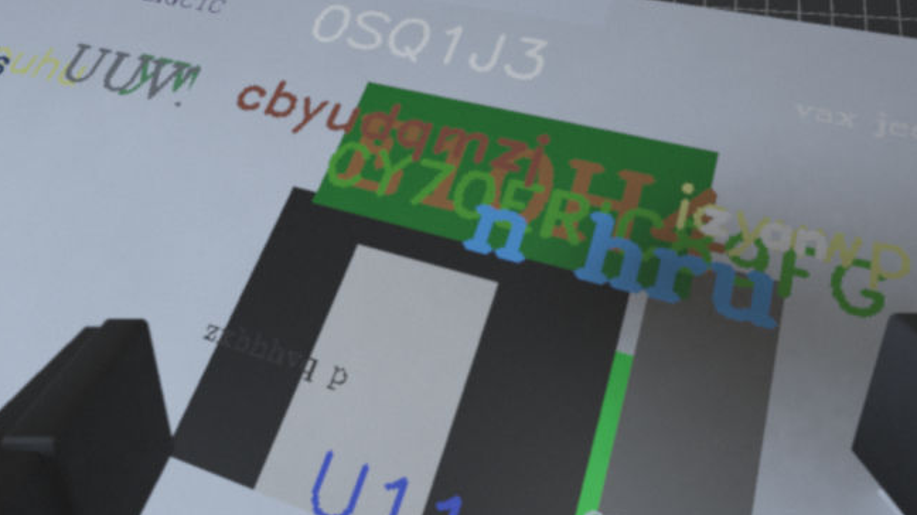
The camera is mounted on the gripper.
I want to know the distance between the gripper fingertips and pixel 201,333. Roughly 110 mm.
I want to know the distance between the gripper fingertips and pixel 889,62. Roughly 166 mm.
